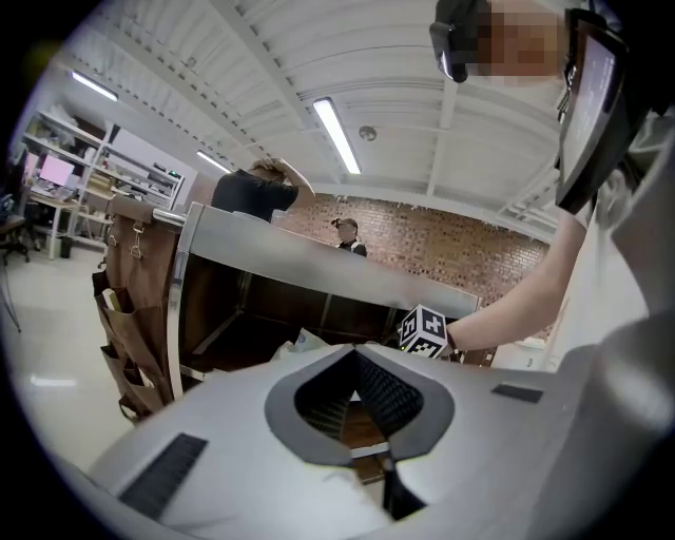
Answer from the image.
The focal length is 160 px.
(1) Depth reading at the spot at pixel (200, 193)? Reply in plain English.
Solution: Maybe 2.56 m.
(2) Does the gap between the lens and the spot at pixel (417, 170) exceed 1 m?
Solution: yes
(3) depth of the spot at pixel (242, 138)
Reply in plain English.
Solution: Depth: 1.97 m.
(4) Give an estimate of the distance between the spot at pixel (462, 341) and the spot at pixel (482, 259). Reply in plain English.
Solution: ~2.52 m
